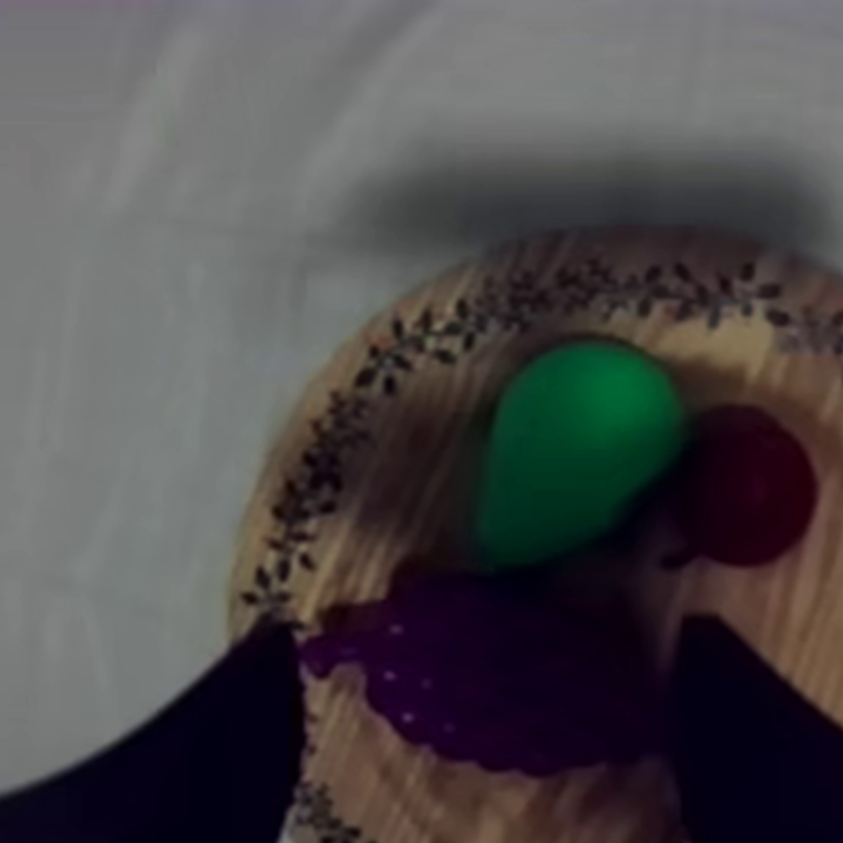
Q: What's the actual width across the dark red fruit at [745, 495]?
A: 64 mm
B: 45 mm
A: B
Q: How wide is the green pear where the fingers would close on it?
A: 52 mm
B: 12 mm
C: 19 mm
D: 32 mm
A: A
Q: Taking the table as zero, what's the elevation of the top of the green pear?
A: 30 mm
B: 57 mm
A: B
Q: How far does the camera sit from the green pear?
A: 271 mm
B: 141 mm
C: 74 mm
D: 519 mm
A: A
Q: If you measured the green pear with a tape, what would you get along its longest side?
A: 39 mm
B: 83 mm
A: B
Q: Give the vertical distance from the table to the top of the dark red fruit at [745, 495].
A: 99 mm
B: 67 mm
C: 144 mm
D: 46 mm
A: D
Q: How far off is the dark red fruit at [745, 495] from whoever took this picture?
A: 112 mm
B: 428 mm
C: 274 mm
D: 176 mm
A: C
